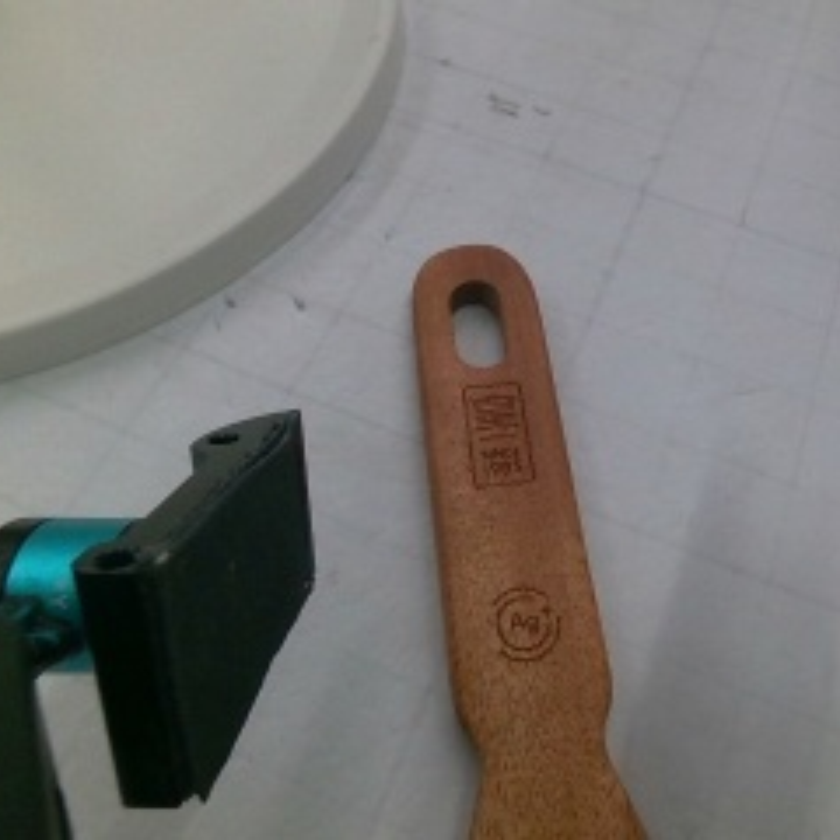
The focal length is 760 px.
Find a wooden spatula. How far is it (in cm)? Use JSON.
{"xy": [530, 659], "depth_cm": 12.0}
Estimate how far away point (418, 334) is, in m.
0.15
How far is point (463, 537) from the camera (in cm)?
12.8
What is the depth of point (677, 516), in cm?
14.2
